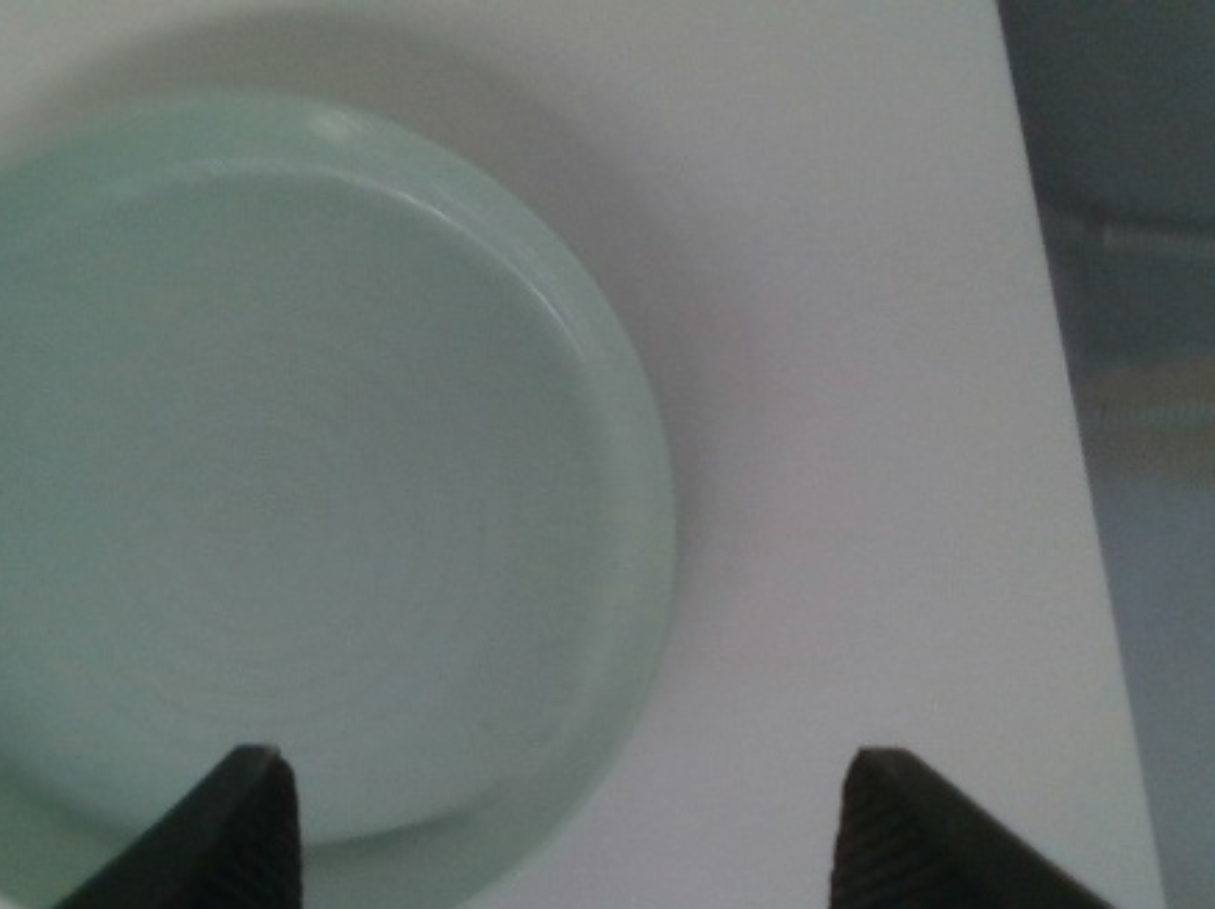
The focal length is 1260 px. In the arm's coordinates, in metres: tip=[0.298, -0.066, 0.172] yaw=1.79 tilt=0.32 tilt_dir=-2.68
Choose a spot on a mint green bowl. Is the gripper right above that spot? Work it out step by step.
Mint green bowl: at (240, 471)
Spot straight below the gripper: (584, 608)
Gap right in the image: about -0.076 m
Gap up in the image: about 0.030 m
Image right, in the arm's axes = (cos(yaw), sin(yaw)) = (cos(1.79), sin(1.79)) = (-0.217, 0.976)
Image up, in the arm's axes = (-sin(yaw), cos(yaw)) = (-0.976, -0.217)
Move = gap right * image right + gap up * image up = -0.076 * (-0.217, 0.976) + 0.030 * (-0.976, -0.217) = (-0.013, -0.081) m
Goal = tip + move = (0.298, -0.066) + (-0.013, -0.081) = (0.285, -0.147) m
Distance to move = sqrt((-0.013)^2 + (-0.081)^2) = 0.082 m
Lined up (within 0.02 m)? 0.082 >= 0.02, so no
